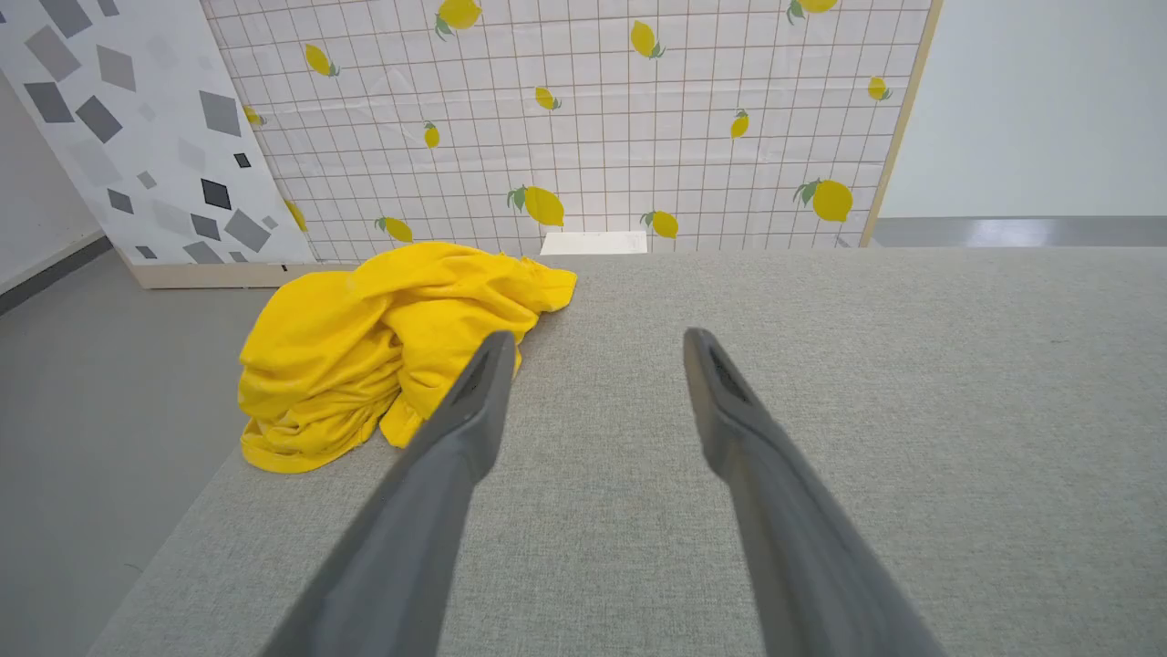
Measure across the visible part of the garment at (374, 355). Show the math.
Actual size: about 23.2 cm
Endpoints: (239, 394), (570, 299)
Size in pixels = sqrt((570 - 239)^2 + (394 - 299)^2) = 344 px
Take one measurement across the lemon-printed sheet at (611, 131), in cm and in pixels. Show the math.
Actual size: about 125.1 cm
Endpoints: (256, 131), (894, 131)
Size in pixels = 894 - 256 = 638 px
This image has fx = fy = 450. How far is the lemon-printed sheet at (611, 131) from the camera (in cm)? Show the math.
Distance from the camera = focal length * actual size / size in pixels = 450 * 125.1 / 638 = 88.2 cm
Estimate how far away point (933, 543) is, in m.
0.198
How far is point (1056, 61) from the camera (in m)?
0.878
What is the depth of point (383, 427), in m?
0.273
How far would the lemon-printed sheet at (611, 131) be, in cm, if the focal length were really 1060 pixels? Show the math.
Distance from the camera = focal length * actual size / size in pixels = 1060 * 125.1 / 638 = 207.8 cm
